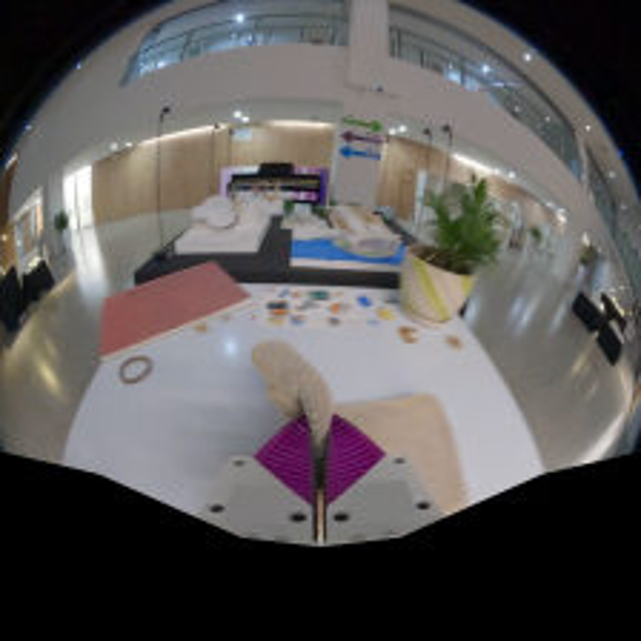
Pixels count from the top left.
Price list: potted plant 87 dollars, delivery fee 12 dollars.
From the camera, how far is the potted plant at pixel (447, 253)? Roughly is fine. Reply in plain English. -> Measured from the camera, the potted plant at pixel (447, 253) is 46 cm away.
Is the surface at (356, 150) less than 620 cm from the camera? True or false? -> True.
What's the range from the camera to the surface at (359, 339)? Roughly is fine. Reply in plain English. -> The surface at (359, 339) sits 49 cm from the camera.
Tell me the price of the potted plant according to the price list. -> The potted plant costs 87 dollars.
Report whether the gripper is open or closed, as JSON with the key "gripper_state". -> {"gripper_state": "closed"}
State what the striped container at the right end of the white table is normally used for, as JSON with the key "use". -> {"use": "holding a growing plant"}
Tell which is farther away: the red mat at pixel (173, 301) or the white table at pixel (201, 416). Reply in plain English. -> Comparing the white table at pixel (201, 416) and the red mat at pixel (173, 301), the more distant object is the red mat.
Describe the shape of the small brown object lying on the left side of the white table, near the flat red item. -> A thin round ring
